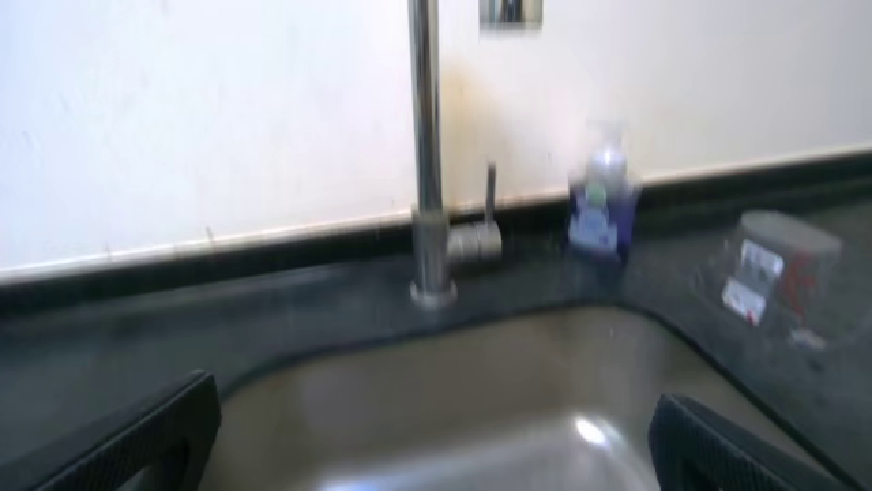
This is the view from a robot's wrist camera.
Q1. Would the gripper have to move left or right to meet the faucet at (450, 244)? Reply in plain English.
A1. To line up with the faucet at (450, 244), the gripper must shift right.

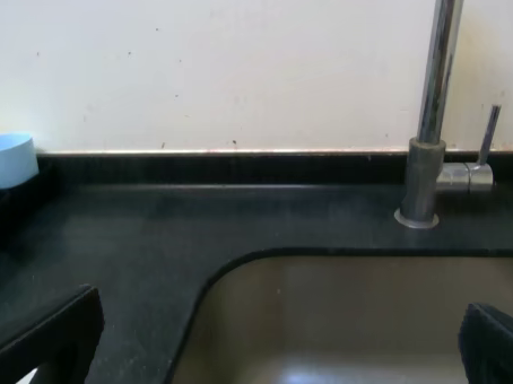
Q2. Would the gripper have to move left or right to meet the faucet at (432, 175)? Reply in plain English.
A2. To line up with the faucet at (432, 175), the gripper must shift right.

